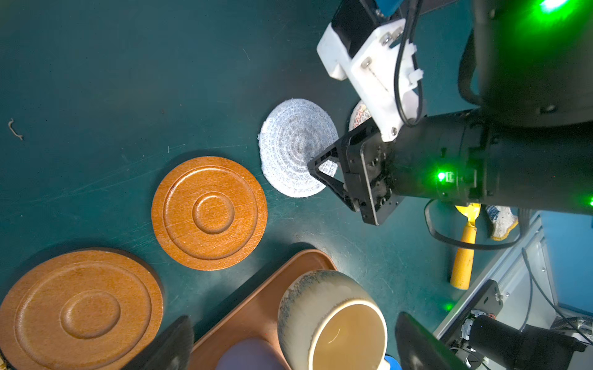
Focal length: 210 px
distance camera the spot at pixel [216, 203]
Looks like 214 mm.
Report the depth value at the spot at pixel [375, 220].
About 173 mm from the camera.
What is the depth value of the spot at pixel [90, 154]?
It's 178 mm away.
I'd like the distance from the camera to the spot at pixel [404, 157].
Somewhere near 152 mm.
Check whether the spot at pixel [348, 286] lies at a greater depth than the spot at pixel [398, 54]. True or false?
True
